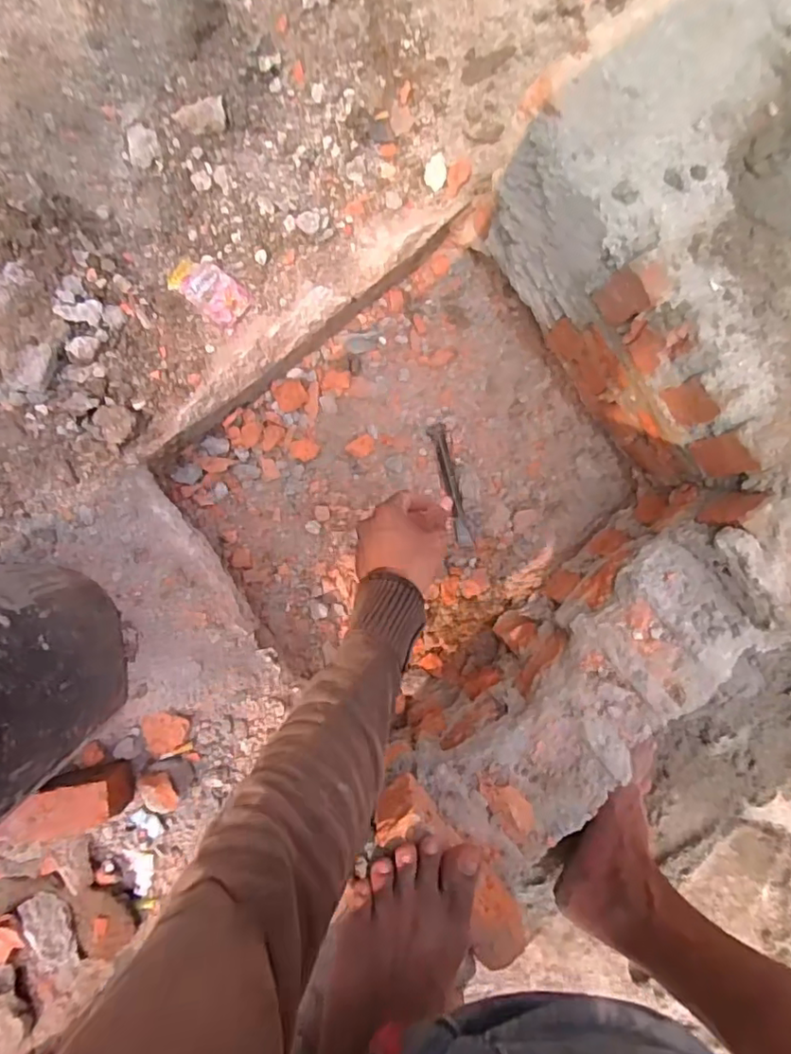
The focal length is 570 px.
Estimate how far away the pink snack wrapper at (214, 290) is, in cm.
63.2
